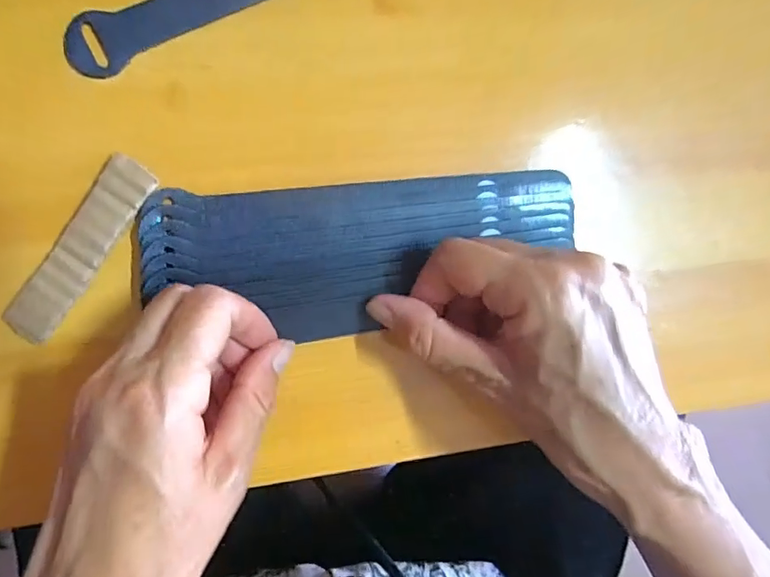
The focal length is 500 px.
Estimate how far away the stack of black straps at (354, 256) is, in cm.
23.4
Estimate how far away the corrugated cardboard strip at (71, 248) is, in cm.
21.8
